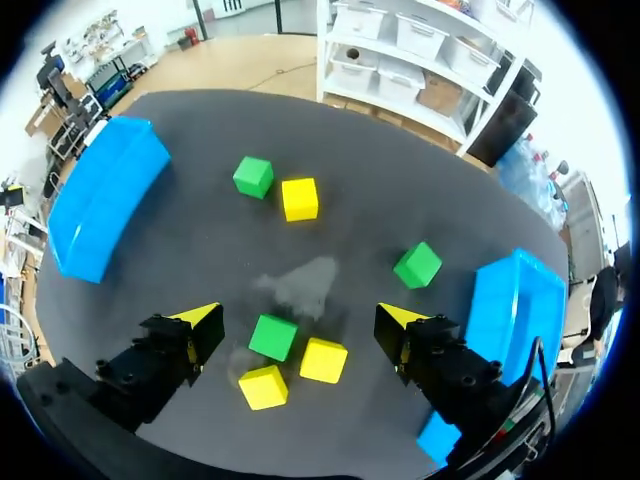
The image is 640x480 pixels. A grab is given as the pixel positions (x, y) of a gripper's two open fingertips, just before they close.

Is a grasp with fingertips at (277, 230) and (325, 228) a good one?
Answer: No

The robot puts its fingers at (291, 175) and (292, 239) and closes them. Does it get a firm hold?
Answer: Yes

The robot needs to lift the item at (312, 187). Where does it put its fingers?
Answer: [[274, 207], [326, 201]]

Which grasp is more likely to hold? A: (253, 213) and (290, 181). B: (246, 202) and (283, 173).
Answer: B

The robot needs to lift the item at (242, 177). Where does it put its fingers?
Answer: [[233, 202], [271, 160]]

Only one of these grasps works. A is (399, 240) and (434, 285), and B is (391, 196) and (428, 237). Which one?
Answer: A

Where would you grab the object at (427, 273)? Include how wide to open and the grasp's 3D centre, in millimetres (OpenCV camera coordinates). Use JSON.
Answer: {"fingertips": [[387, 247], [437, 285]], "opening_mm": 68, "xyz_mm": [103, 33, 184]}

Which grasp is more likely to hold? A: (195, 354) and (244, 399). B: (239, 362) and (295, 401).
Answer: B

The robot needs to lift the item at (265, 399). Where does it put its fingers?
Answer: [[236, 362], [297, 402]]

